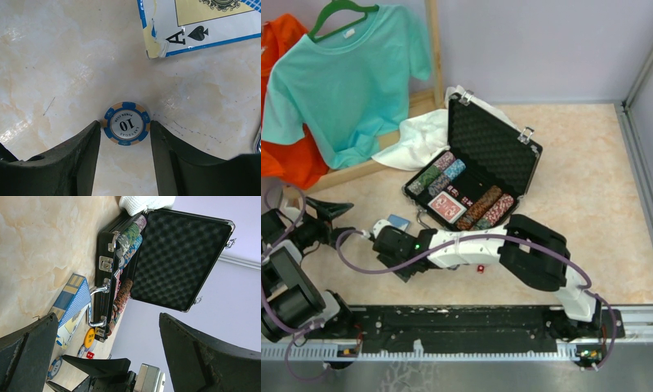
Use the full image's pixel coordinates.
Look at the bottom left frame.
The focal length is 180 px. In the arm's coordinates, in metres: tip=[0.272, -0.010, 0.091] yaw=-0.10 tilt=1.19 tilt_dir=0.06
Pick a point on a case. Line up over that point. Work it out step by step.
Case: pixel (177, 253)
Going straight down, the gripper lands at: (27, 291)
Error right in the picture ≈ 0.385 m
Error up in the picture ≈ -0.123 m (measured in the arm's xy plane; from this camera angle, the point appears above the landing spot)
Picture right, in the arm's axes = (cos(yaw), sin(yaw)) = (cos(-0.10), sin(-0.10)) = (0.995, -0.100)
Picture up, in the arm's axes = (-sin(yaw), cos(yaw)) = (0.100, 0.995)
Move = error right × picture right + error up × picture up = 0.385 × (0.995, -0.100) + (-0.123) × (0.100, 0.995) = (0.371, -0.161) m
New position = tip + move = (0.272, -0.010) + (0.371, -0.161) = (0.643, -0.171) m
Distance to move = √(0.371² + (-0.161)²) = 0.404 m
Lined up before moving (within 0.02 m)? 0.404 ≥ 0.02, so no
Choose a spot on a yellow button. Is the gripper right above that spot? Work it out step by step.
Yellow button: pixel (89, 337)
Going straight down, the gripper lands at: (27, 291)
Error right in the picture ≈ 0.122 m
Error up in the picture ≈ -0.249 m
Picture right, in the arm's axes = (cos(yaw), sin(yaw)) = (cos(-0.10), sin(-0.10)) = (0.995, -0.100)
Picture up, in the arm's axes = (-sin(yaw), cos(yaw)) = (0.100, 0.995)
Move = error right × picture right + error up × picture up = 0.122 × (0.995, -0.100) + (-0.249) × (0.100, 0.995) = (0.096, -0.260) m
New position = tip + move = (0.272, -0.010) + (0.096, -0.260) = (0.368, -0.270) m
Distance to move = √(0.096² + (-0.260)²) = 0.277 m
Lined up (within 0.02 m)? 0.277 ≥ 0.02, so no
